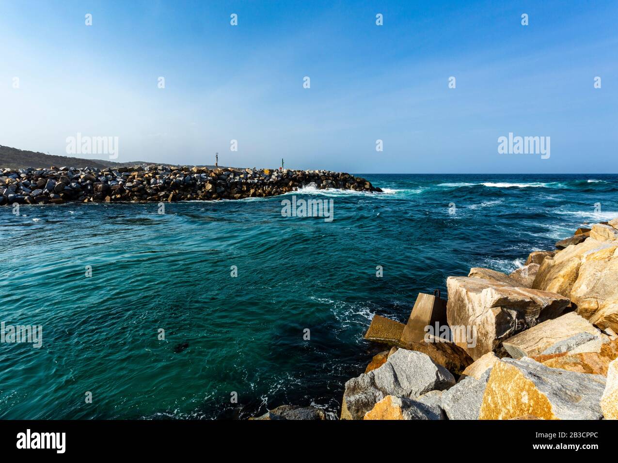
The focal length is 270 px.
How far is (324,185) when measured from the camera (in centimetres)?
5190

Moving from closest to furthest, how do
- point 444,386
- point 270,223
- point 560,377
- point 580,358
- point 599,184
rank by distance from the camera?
point 560,377 → point 580,358 → point 444,386 → point 270,223 → point 599,184

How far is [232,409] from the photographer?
5.97m

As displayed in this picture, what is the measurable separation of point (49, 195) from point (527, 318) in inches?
1696

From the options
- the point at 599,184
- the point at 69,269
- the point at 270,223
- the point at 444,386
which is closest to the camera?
the point at 444,386

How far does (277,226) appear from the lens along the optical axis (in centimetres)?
2264

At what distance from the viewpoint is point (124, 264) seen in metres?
13.4

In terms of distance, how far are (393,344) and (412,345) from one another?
98cm

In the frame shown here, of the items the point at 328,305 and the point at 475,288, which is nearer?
the point at 475,288

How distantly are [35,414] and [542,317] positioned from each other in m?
11.8

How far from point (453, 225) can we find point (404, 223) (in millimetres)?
4104

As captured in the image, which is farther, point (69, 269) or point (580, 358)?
point (69, 269)

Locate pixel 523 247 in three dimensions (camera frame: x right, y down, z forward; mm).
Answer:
(13710, 1009, 17658)

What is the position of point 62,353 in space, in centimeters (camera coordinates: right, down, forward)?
(-675, 333, 746)

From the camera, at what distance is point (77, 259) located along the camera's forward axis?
45.8ft

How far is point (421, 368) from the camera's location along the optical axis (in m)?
5.74

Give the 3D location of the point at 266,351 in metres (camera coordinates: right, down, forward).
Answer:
(-1.21, 3.44, 7.84)

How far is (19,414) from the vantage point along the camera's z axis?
5.79 metres

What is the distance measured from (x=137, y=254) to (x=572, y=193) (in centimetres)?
6939

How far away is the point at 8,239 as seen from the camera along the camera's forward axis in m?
17.1

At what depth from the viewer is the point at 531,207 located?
3561 centimetres

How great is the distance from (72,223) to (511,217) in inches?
1585
